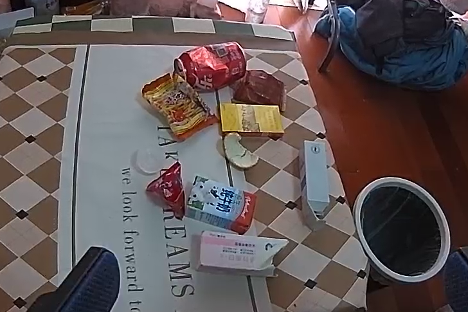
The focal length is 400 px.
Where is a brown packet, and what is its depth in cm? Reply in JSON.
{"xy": [260, 88], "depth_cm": 63.7}
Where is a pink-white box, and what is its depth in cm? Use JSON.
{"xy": [237, 253], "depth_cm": 45.1}
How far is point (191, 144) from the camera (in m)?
0.559
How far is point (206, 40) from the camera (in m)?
0.691
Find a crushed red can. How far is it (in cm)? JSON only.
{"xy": [211, 67], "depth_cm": 58.8}
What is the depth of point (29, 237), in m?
0.408
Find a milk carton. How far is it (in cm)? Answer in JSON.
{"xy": [221, 205], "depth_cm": 48.4}
